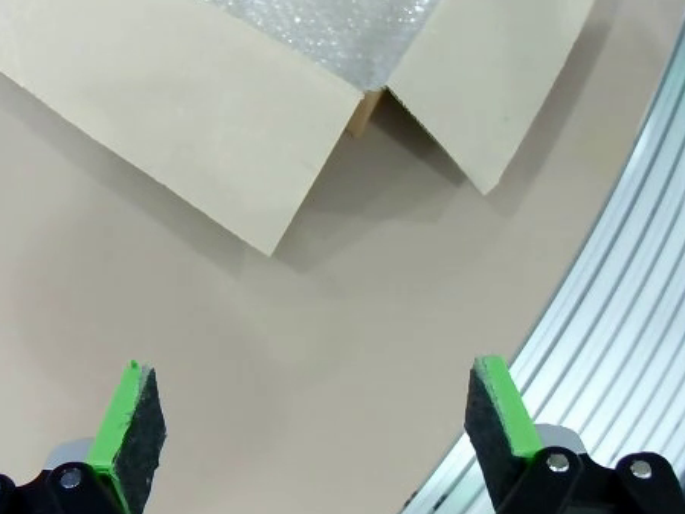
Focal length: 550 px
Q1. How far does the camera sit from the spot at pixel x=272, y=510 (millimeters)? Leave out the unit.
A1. 398

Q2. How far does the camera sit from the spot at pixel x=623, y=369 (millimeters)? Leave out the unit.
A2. 566

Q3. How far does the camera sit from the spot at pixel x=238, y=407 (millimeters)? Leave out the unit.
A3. 398

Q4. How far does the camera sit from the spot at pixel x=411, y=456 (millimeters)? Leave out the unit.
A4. 405

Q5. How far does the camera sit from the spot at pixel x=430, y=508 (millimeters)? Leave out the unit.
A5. 532

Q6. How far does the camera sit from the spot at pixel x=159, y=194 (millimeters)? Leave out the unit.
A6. 399

